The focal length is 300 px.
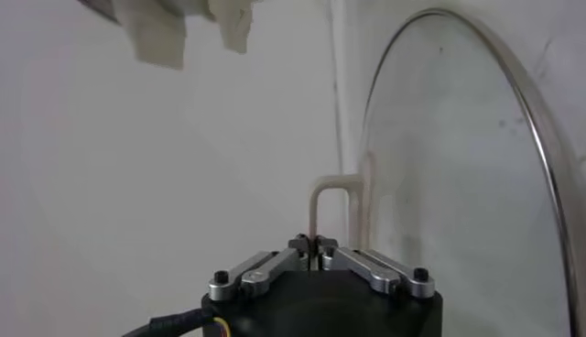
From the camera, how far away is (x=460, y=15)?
14.7 cm

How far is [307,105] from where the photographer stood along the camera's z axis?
1.865 feet

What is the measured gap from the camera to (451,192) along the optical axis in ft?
0.561

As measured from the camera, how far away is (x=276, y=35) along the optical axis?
1.788 ft

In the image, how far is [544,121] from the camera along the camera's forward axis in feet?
0.348

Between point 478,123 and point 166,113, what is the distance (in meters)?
0.555

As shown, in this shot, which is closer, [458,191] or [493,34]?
[493,34]

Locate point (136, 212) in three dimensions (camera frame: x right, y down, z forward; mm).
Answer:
(-327, 85, 615)

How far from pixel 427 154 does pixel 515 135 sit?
0.078 metres

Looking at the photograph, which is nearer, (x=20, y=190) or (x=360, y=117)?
(x=360, y=117)

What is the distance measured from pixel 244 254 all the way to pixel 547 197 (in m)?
0.582

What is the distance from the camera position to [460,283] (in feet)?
0.564

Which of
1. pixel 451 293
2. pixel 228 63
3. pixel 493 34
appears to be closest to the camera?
pixel 493 34

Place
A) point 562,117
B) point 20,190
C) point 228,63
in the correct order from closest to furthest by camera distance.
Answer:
point 562,117 → point 228,63 → point 20,190

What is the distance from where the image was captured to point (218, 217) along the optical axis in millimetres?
615

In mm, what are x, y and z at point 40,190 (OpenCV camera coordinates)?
(-518, 40, 603)

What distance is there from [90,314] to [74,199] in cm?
26.9

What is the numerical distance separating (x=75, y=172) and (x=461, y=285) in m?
0.688

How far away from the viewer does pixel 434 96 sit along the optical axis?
0.593 ft

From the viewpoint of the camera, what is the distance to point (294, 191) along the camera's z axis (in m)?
0.601

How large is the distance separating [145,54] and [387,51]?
0.629 feet

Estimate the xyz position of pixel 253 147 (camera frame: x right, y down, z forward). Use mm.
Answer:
(-83, -46, 586)
